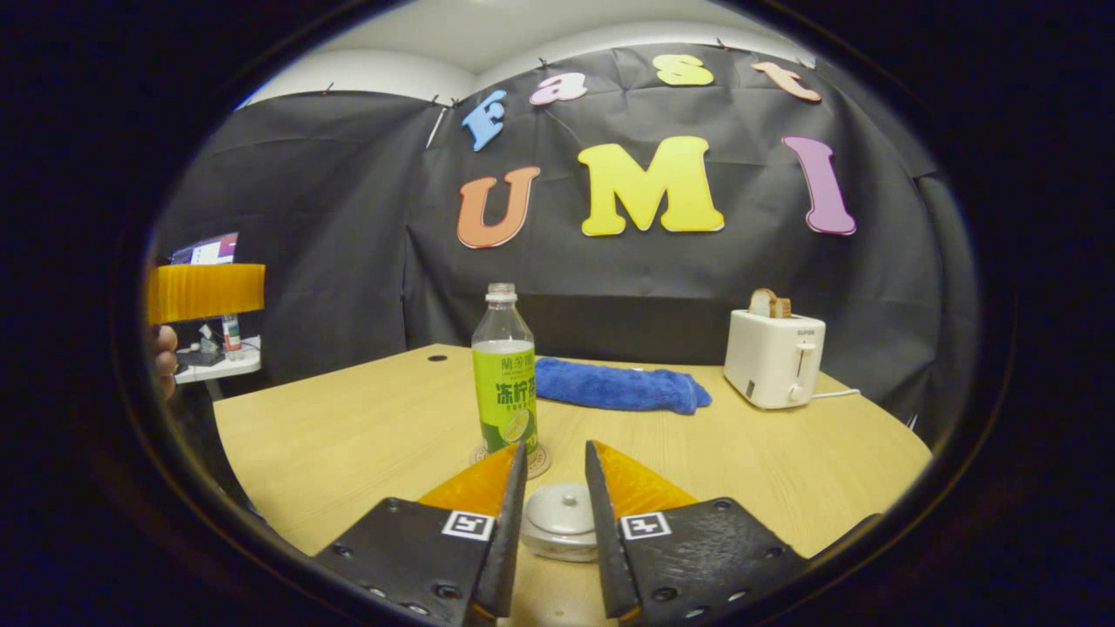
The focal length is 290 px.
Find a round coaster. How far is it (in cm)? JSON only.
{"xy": [540, 458], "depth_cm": 30.5}
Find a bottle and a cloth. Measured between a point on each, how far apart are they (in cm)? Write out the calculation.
Bottle: at (501, 338), depth ≈ 23.6 cm
Cloth: at (594, 386), depth ≈ 51.3 cm
Gap across the image ≈ 15.2 cm
Depth gap = 51.3 - 23.6 = 27.7 cm
Straight-line distance = sqrt(gap across the image^2 + depth gap^2) = sqrt(15.2^2 + 27.7^2) = 31.6 cm
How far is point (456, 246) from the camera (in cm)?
89.7
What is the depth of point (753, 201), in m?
0.462
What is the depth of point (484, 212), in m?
0.828
